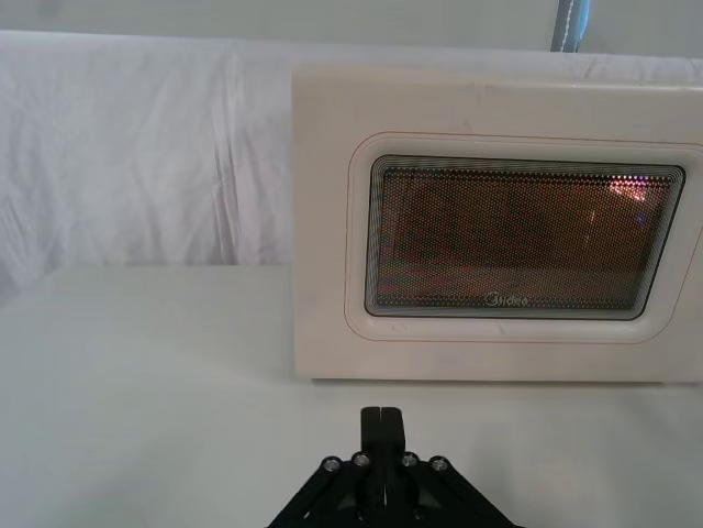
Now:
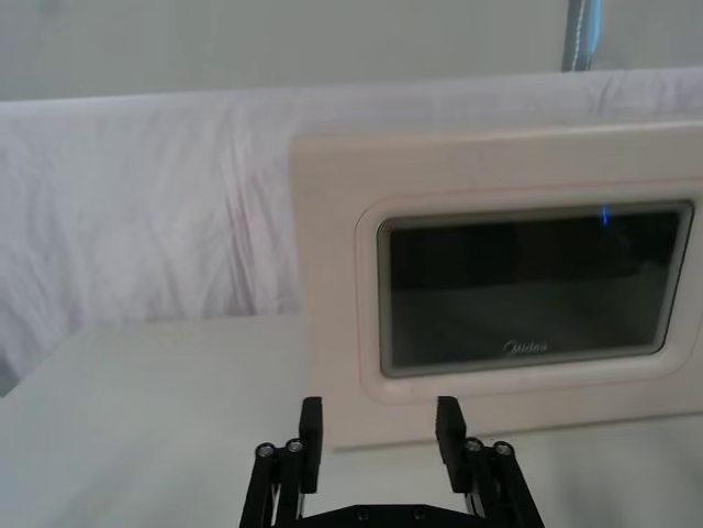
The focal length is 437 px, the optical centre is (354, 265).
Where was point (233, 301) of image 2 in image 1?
[215, 253]
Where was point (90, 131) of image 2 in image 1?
[79, 66]
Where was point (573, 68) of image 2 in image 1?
[562, 50]
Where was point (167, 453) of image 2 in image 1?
[149, 383]
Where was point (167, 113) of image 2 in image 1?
[161, 55]
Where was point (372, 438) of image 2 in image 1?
[352, 375]
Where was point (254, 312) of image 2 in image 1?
[236, 264]
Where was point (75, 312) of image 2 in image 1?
[54, 254]
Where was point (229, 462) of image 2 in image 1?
[210, 393]
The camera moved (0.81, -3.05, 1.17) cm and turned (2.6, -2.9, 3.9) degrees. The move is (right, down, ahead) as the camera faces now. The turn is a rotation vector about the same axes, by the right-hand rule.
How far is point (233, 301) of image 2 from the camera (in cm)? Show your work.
Match in image 1: (215, 253)
Lens distortion: small
Corrected for the turn = (215, 253) rotated by (-2.6, 2.9, -3.9) degrees = (239, 281)
Shift in y = 281 - 301 = -20 px
Pixels from centre = 281 - 265 = 16 px
Depth = (focal length × move down - pixels from centre × move ahead) / shift = (437 × (-3.05) - 16 × 1.17) / (-20) = (-1332.85 - 18.72) / (-20) = -1351.57 / (-20) = 67.6 cm
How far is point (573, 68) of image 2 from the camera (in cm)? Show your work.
Match in image 1: (562, 50)
Lens distortion: small
Corrected for the turn = (562, 50) rotated by (-2.6, 2.9, -3.9) degrees = (570, 55)
Shift in y = 55 - 68 = -13 px
Pixels from centre = 55 - 265 = -210 px
Depth = (focal length × move down - pixels from centre × move ahead) / shift = (437 × (-3.05) - (-210) × 1.17) / (-13) = (-1332.85 - (-245.7)) / (-13) = -1087.15 / (-13) = 83.6 cm
